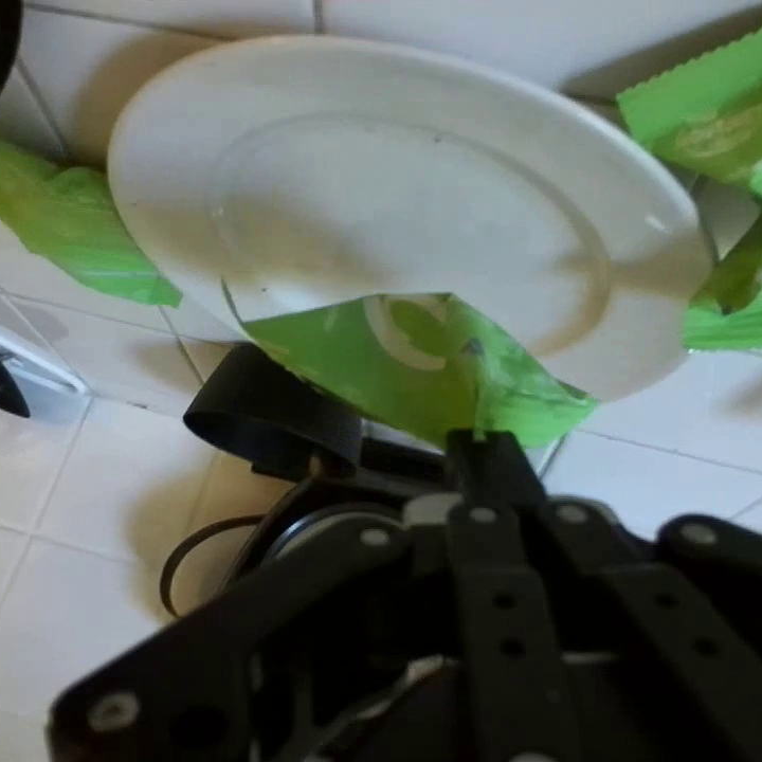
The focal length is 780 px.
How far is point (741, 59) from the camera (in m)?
0.176
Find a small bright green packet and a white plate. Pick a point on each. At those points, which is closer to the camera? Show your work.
Small bright green packet: pixel (394, 365), depth ≈ 17.9 cm
White plate: pixel (350, 149), depth ≈ 24.7 cm
Compare the depths: 17.9 < 24.7
Closer: small bright green packet
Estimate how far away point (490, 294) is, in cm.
29.3
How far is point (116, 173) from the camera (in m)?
0.279
